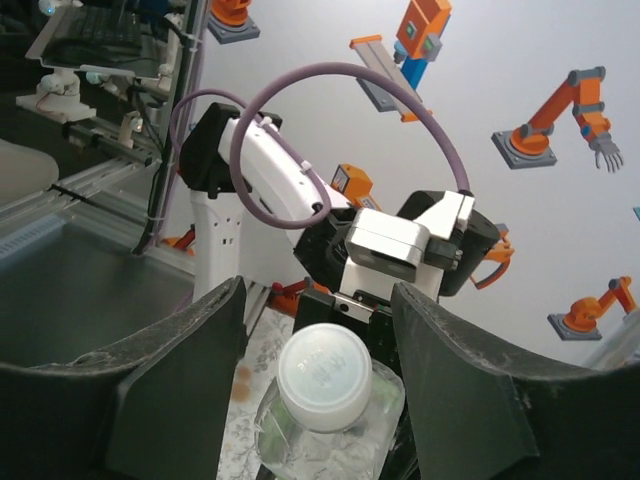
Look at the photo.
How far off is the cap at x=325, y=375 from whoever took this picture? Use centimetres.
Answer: Approximately 12.8 cm
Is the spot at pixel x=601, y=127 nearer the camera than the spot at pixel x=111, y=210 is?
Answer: Yep
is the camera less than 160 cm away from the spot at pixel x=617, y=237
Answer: Yep
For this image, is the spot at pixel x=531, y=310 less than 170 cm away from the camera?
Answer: Yep
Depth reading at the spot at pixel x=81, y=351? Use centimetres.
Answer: Approximately 61.6 cm
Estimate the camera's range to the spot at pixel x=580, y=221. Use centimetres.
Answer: Approximately 74.3 cm
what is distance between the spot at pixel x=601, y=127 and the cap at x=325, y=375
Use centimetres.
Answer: Approximately 75.8 cm
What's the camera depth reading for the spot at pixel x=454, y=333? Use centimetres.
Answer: Approximately 9.3 cm
